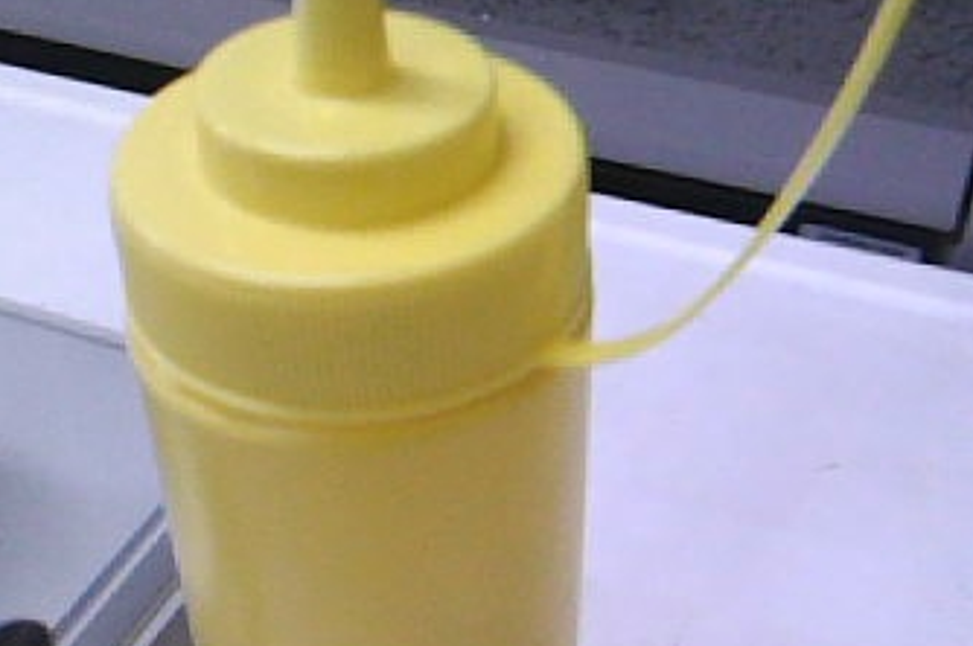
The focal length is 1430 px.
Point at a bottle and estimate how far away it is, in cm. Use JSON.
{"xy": [351, 202], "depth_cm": 16.4}
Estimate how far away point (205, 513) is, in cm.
18.6
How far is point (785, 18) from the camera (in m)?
0.411
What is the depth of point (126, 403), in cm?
33.8
